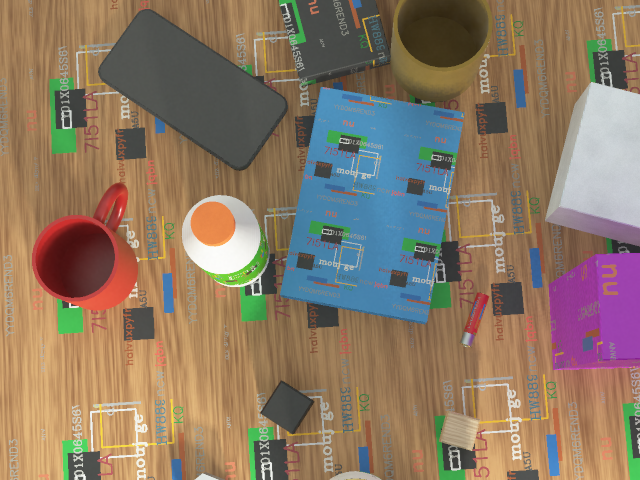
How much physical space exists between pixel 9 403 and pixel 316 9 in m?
0.41

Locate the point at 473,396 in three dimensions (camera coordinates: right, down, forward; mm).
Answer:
(124, 126, 981)

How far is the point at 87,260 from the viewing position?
3.286ft

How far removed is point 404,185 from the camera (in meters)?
0.98

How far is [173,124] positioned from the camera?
3.316ft

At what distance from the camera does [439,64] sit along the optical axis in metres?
1.02

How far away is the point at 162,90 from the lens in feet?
3.33

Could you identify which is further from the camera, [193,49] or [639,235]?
[193,49]

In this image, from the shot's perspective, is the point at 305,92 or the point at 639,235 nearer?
the point at 639,235

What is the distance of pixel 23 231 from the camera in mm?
1011

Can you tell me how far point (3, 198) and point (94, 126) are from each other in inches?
3.80

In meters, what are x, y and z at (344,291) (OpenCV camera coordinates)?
(0.020, 0.041, 0.973)

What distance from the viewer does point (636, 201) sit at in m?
0.93

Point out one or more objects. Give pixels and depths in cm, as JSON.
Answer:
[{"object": "cube", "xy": [287, 407], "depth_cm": 95.4}, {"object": "bottle", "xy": [226, 240], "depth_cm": 84.3}]

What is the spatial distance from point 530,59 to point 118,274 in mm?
385

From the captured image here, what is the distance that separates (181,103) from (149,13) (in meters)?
0.08

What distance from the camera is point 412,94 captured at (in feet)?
3.32
